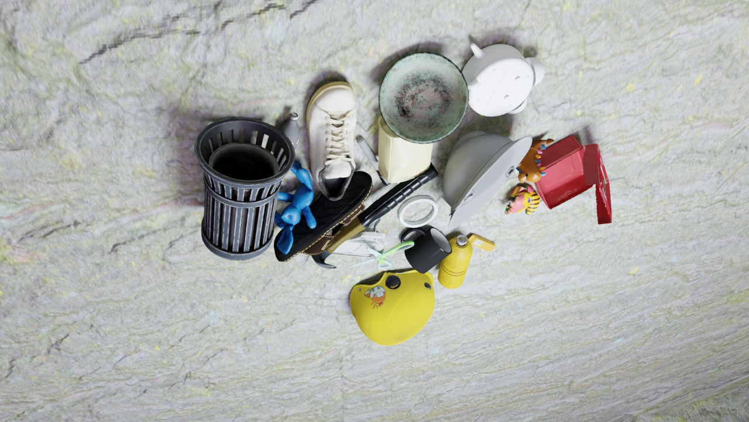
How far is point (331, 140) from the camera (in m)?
0.942
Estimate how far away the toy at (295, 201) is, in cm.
108.0
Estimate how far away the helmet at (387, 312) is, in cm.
141.5
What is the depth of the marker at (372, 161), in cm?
109.4
